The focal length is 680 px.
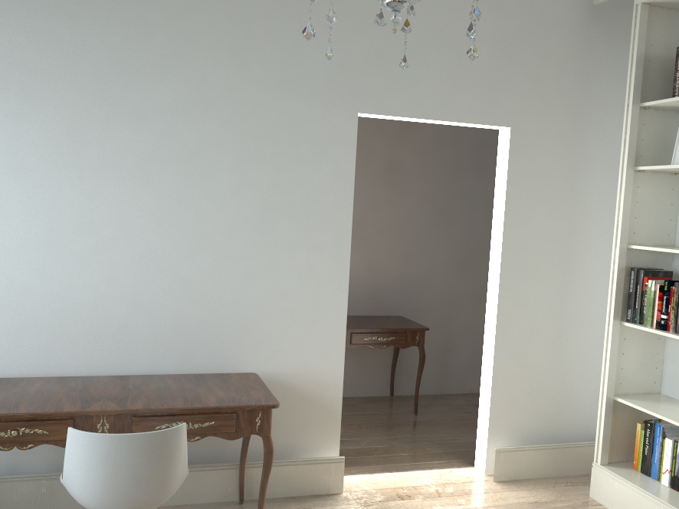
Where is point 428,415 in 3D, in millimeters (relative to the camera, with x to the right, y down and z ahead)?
(664, 1196, 5065)

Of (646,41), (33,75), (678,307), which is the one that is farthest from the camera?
(646,41)

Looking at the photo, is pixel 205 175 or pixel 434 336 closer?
pixel 205 175

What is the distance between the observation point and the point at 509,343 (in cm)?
394

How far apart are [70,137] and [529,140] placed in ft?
7.99

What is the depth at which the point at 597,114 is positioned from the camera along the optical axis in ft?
13.1

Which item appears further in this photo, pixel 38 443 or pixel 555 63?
pixel 555 63

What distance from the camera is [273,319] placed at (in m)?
3.49

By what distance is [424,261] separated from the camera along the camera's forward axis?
18.1 feet

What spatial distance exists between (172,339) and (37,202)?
90 centimetres

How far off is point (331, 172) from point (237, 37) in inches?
31.7

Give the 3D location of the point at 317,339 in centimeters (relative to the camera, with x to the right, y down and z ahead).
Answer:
(-12, 45, 358)

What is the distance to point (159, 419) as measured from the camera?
2.74 meters

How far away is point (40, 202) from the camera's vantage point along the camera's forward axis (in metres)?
3.11

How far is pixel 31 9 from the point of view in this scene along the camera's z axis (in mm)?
3031

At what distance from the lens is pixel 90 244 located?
319 cm

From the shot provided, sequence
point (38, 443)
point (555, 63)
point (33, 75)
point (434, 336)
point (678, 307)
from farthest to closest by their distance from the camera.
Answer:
point (434, 336) → point (555, 63) → point (678, 307) → point (33, 75) → point (38, 443)

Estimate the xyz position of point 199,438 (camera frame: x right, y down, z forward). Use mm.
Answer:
(-582, 767, 2809)

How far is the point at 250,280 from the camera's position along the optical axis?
344 cm

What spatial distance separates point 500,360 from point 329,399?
3.39 ft

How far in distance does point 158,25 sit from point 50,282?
51.6 inches

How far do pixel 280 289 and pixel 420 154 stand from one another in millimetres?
2361

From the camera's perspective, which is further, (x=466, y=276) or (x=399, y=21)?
(x=466, y=276)
